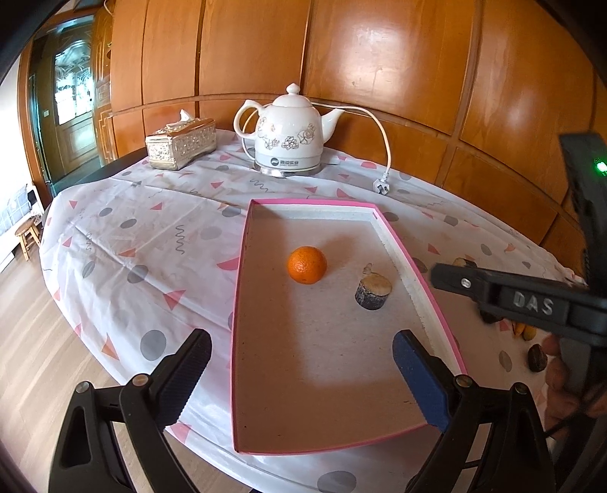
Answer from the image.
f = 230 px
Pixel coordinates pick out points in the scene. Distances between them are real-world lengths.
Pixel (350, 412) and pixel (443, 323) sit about 12.0 cm from each other.
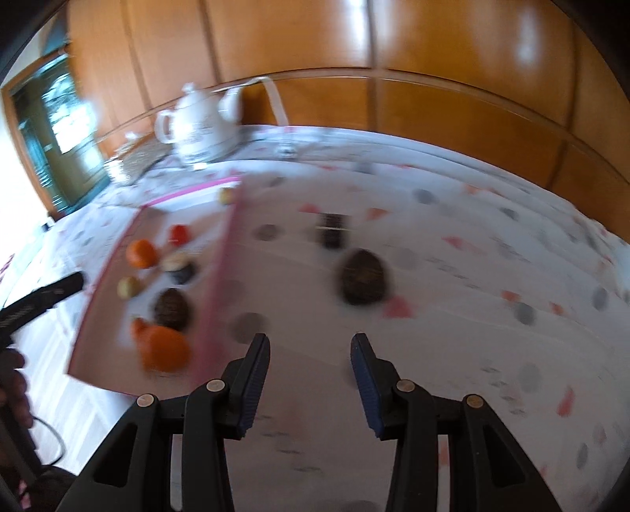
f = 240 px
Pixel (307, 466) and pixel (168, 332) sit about 14.5 cm from each other.
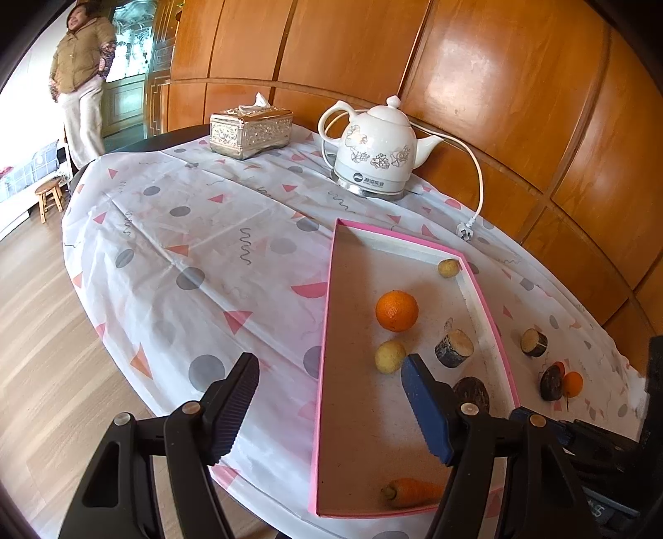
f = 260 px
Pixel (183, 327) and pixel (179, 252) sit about 10.3 cm from each other.
